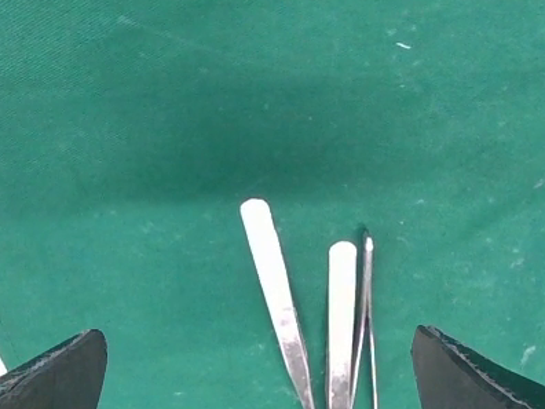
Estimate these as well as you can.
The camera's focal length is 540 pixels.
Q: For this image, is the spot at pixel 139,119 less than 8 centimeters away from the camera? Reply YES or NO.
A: NO
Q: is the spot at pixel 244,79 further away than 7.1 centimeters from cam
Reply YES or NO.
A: YES
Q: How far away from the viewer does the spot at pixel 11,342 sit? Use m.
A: 0.221
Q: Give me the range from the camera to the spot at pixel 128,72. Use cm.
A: 16.9
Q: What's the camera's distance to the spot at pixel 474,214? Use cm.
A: 19.7
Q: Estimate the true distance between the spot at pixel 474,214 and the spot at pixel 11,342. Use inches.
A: 7.6
